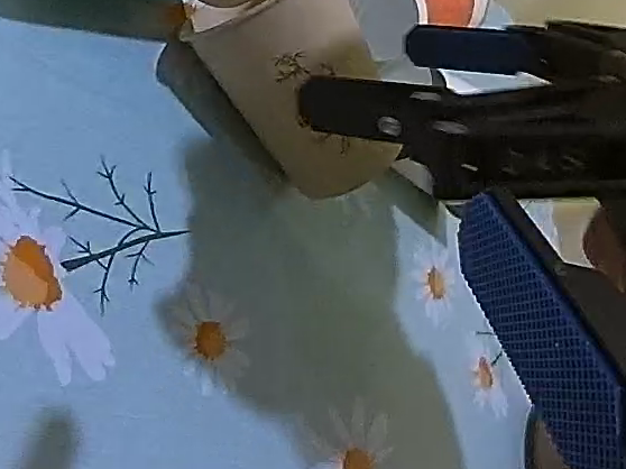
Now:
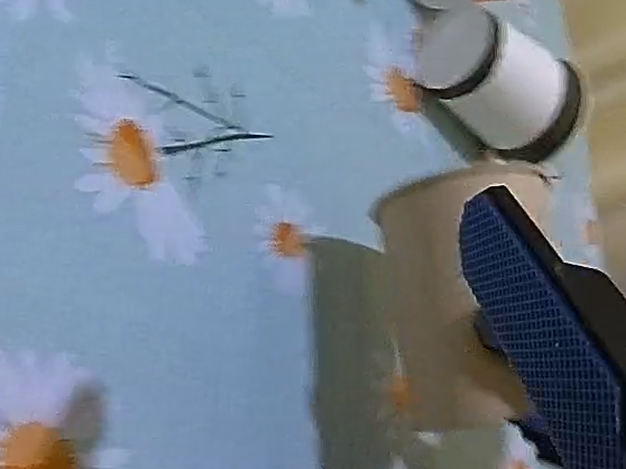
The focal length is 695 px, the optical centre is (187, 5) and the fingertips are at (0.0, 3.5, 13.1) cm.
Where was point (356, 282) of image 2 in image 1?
[288, 372]
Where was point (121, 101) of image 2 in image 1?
[17, 217]
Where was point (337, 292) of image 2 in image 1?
[267, 386]
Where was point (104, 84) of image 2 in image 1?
out of view
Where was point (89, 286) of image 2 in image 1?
out of view
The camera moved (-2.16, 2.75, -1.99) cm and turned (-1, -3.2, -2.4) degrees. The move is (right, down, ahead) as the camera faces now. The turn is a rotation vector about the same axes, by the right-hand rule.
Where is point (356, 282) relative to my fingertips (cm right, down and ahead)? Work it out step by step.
In image 1: (288, 372)
Lens distortion: too large to triangulate
Estimated depth ≈ 26.5 cm
Right of the camera ≈ 7.0 cm
Down from the camera ≈ 11.4 cm
From the fingertips = (right, down, depth) − fingertips = (7.0, 11.4, 26.5) − (0.0, 3.5, 13.1) = (7.0, 7.9, 13.4) cm
Between the fingers? no
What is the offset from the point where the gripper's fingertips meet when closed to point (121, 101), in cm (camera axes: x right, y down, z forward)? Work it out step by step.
In image 1: (17, 217)
Lens distortion: too large to triangulate
Estimated depth ≈ 22.1 cm
Right of the camera = (x − centre x) × depth / focal length = (121 − 187) × 22.1 / 695 = -2.1 cm
Down from the camera = (y − centre y) × depth / focal length = (101 − 5) × 22.1 / 695 = 3.1 cm
From the fingertips = (right, down, depth) − fingertips = (-2.1, 3.1, 22.1) − (0.0, 3.5, 13.1) = (-2.1, -0.4, 9.0) cm
Between the fingers? no
